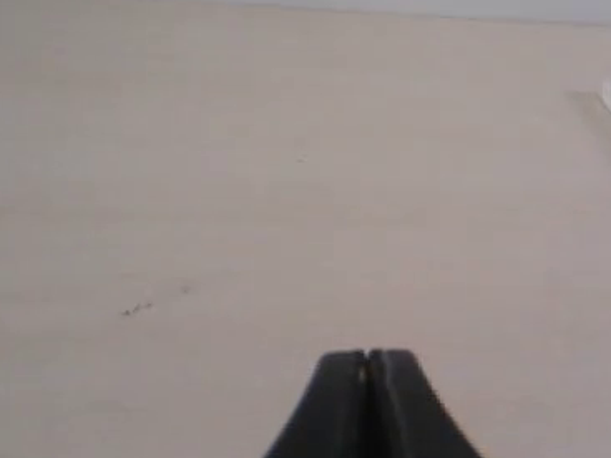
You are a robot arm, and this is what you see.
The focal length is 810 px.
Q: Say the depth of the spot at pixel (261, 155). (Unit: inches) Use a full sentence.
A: From where the picture was taken, the spot at pixel (261, 155) is about 19.1 in away.
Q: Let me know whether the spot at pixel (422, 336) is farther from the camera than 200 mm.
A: Yes.
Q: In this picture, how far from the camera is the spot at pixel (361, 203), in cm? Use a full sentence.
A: The distance between the lens and the spot at pixel (361, 203) is 45.5 cm.
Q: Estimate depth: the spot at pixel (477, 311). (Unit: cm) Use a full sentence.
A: The spot at pixel (477, 311) lies at roughly 39.4 cm from the camera.
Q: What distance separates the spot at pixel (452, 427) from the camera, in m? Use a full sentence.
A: From the viewpoint of this photo, the spot at pixel (452, 427) is 0.093 m away.
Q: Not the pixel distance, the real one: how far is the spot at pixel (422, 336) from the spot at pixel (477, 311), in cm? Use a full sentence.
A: The vector from the spot at pixel (422, 336) to the spot at pixel (477, 311) has a length of 3.5 cm.
